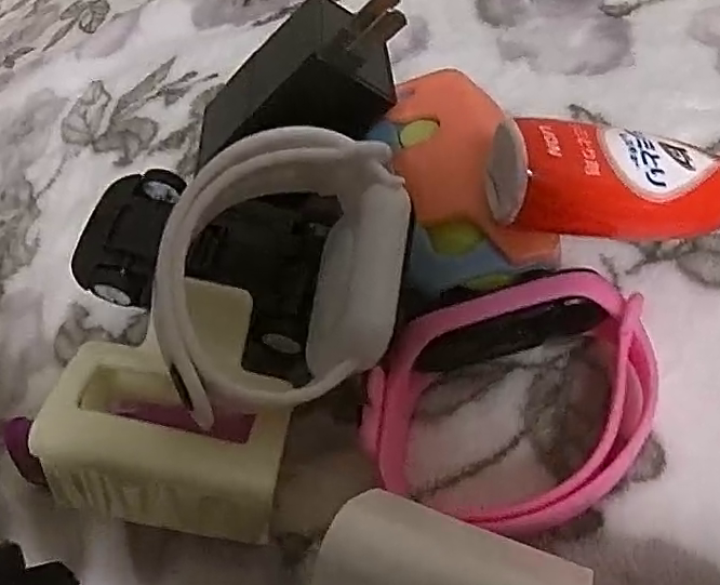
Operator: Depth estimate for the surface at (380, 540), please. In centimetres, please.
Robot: 9.3
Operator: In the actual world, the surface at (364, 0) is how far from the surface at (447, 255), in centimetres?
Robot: 14.9
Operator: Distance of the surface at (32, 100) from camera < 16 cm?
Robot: no
